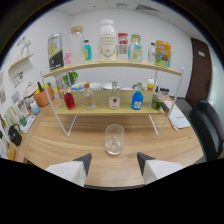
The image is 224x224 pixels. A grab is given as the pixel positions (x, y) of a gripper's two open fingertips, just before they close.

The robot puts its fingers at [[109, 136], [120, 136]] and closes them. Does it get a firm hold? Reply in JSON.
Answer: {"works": false, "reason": "too_narrow"}

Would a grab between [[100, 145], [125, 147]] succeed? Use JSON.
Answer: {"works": false, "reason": "slips"}

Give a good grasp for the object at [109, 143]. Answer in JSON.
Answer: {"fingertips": [[102, 136], [126, 136]]}

